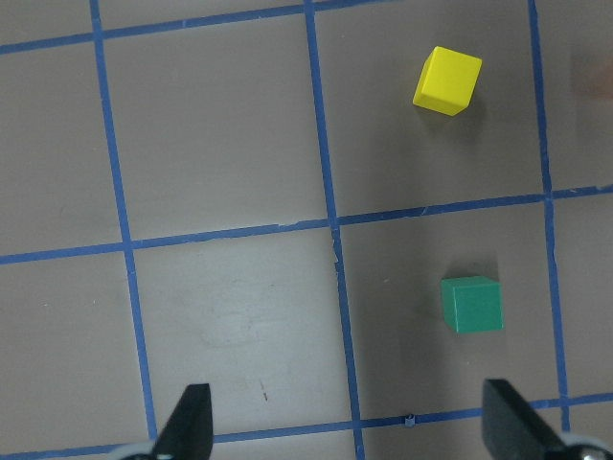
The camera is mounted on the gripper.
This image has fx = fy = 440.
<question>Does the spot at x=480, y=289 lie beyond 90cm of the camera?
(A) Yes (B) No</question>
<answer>B</answer>
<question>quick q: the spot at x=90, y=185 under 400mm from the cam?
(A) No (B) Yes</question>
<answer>A</answer>
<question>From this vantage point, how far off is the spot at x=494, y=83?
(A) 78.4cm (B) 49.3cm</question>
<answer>B</answer>
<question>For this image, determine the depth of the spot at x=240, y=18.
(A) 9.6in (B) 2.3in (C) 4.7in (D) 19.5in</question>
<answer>D</answer>
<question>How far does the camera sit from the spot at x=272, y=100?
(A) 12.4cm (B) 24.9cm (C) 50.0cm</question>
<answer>C</answer>
